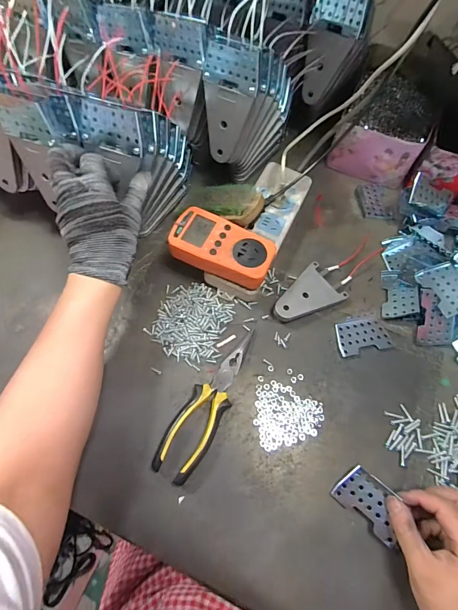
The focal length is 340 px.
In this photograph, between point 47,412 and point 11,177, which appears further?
point 11,177

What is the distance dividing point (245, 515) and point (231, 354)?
17.6cm

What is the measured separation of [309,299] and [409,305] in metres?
0.133

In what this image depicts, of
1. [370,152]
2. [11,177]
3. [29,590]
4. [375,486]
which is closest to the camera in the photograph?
[29,590]

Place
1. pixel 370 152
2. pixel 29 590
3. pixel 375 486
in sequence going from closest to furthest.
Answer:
pixel 29 590 → pixel 375 486 → pixel 370 152

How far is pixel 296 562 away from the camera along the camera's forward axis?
1.134 ft

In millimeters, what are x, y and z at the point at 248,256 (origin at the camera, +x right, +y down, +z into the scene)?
(23, -59, 410)

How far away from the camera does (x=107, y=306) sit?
0.349m

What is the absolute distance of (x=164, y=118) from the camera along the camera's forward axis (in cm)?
40.2

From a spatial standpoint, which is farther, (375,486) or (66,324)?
(375,486)

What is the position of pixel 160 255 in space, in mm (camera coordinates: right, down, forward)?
(-100, -72, 491)

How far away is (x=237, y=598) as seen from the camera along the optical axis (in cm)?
33.3

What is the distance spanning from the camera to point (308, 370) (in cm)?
42.4

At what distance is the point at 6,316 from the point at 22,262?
3.32 inches

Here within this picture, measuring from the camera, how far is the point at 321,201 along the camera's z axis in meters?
0.544

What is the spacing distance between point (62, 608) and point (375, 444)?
3.471ft

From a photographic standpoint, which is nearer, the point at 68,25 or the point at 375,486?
the point at 375,486

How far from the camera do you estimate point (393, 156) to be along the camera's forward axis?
1.674ft

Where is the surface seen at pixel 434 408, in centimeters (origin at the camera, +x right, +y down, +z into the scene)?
(25.1, 12.7, 41.2)

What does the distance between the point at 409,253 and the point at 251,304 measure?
0.807ft

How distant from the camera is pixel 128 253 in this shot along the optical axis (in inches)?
14.33

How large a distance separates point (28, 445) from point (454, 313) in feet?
1.594

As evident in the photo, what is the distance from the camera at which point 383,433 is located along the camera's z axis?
399 millimetres
